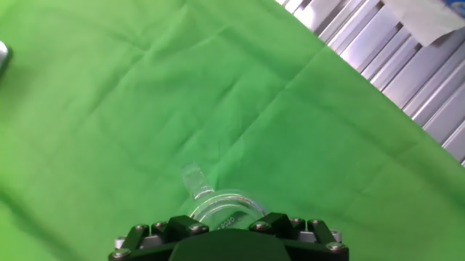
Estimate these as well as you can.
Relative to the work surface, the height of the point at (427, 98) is 0.0 inches.
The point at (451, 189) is 0.6 inches above the work surface.
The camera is 18.2 inches above the work surface.
